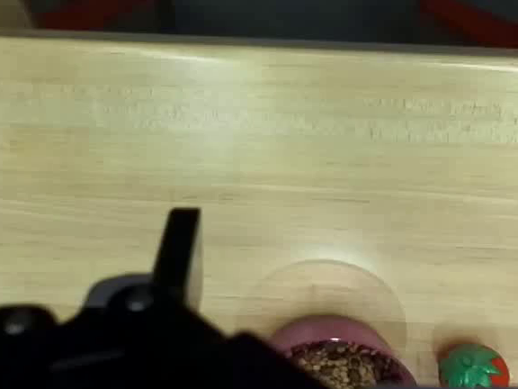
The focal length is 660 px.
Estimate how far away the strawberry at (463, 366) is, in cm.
42.1
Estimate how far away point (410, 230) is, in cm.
43.5
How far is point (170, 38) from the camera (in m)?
0.417
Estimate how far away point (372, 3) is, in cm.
129.5
